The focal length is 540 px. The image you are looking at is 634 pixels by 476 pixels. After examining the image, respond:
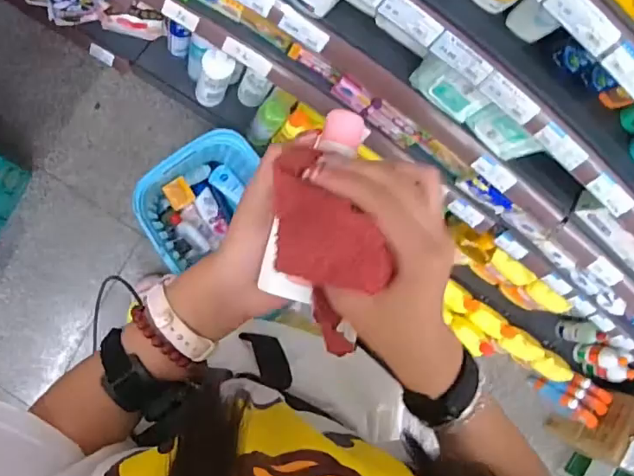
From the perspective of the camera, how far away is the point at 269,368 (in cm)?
49.8

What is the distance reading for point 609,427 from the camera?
1.467 m

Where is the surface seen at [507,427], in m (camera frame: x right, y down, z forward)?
(0.152, 0.150, 0.388)

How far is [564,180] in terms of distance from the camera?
2.855 feet

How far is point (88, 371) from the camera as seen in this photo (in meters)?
0.348

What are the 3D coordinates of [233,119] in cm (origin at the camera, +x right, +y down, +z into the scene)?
(-22.1, -31.5, 138.3)

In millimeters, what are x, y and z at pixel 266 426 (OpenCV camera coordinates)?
(-34, 125, 341)

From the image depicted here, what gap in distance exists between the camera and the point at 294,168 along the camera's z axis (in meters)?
0.302

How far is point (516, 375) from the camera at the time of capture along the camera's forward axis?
1756mm

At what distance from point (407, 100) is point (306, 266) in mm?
643

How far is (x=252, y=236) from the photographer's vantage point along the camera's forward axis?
33.1 centimetres

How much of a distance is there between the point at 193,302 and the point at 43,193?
1.237m

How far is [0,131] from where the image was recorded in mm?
1303

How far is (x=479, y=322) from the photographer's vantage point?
1.525 metres
